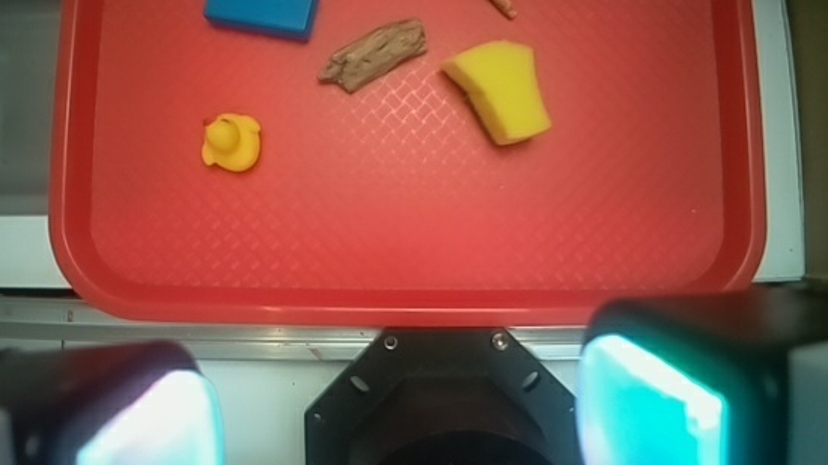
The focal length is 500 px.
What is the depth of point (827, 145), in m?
0.278
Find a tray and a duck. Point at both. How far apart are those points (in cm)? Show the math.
Tray: at (398, 205), depth ≈ 28.2 cm
Duck: at (229, 145), depth ≈ 26.3 cm
Gap across the image ≈ 9.5 cm
Depth gap = 28.2 − 26.3 = 1.9 cm
Distance = √(gap across the image² + depth gap²) = √(9.5² + 1.9²) = 9.7 cm
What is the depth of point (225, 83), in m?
0.285
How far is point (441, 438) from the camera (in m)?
0.197
